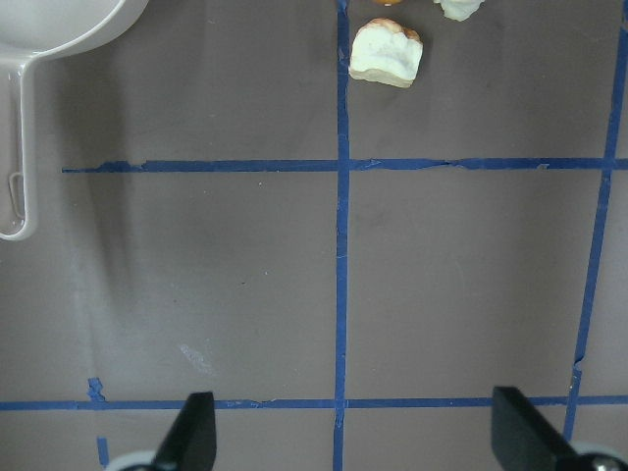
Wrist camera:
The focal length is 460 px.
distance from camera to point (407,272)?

14.8 inches

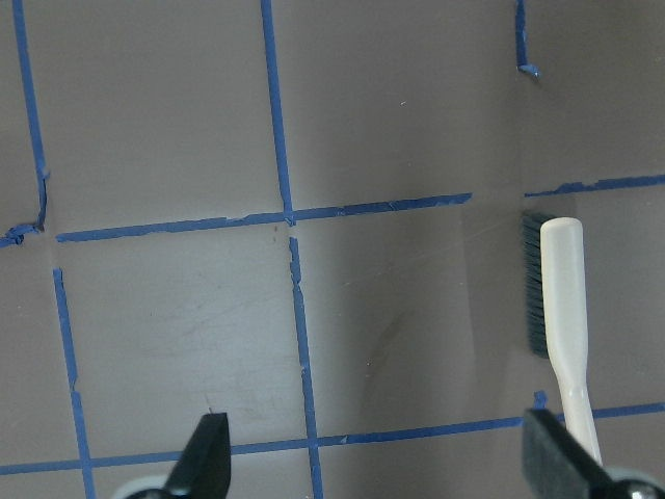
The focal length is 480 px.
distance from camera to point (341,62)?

18.6 inches

